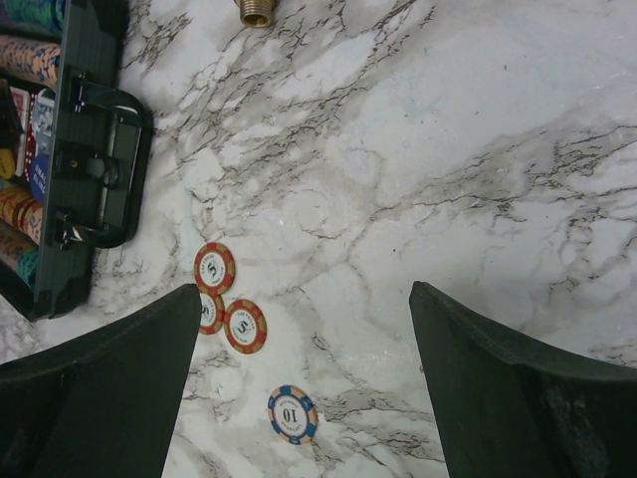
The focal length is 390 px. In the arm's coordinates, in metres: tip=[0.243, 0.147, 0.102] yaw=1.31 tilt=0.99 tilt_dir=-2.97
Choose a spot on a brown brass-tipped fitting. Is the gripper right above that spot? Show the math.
Brown brass-tipped fitting: at (257, 15)
Spot straight below the gripper: (395, 273)
Error right in the picture ≈ -0.086 m
Error up in the picture ≈ 0.166 m
Picture right, in the arm's axes = (cos(yaw), sin(yaw)) = (cos(1.31), sin(1.31)) = (0.258, 0.966)
Picture up, in the arm's axes = (-sin(yaw), cos(yaw)) = (-0.966, 0.258)
Move = error right × picture right + error up × picture up = -0.086 × (0.258, 0.966) + 0.166 × (-0.966, 0.258) = (-0.183, -0.040) m
Goal = tip + move = (0.243, 0.147) + (-0.183, -0.040) = (0.060, 0.107) m
Length of the move = √((-0.183)² + (-0.040)²) = 0.187 m
Lined up (within 0.02 m)? 0.187 ≥ 0.02, so no
